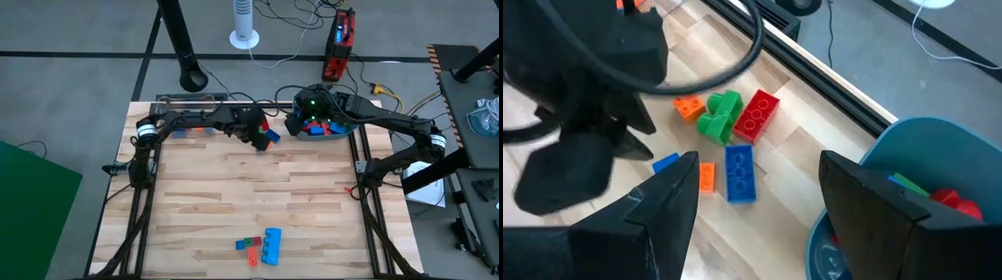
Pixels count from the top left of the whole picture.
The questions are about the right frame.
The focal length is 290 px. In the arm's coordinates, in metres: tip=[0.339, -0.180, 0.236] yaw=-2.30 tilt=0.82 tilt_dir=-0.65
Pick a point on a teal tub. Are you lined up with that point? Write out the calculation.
Teal tub: pixel (938, 151)
Going straight down, the gripper lands at: (767, 229)
Offset right in the picture ≈ 0.161 m
Offset up in the picture ≈ 0.058 m
Picture right, in the arm's axes = (cos(yaw), sin(yaw)) = (cos(-2.30), sin(-2.30)) = (-0.666, -0.746)
Picture up, in the arm's axes = (-sin(yaw), cos(yaw)) = (0.746, -0.666)
Move = offset right × picture right + offset up × picture up = 0.161 × (-0.666, -0.746) + 0.058 × (0.746, -0.666) = (-0.064, -0.159) m
New position = tip + move = (0.339, -0.180) + (-0.064, -0.159) = (0.275, -0.339) m
Distance to move = √((-0.064)² + (-0.159)²) = 0.171 m
Lined up (within 0.02 m)? 0.171 ≥ 0.02, so no
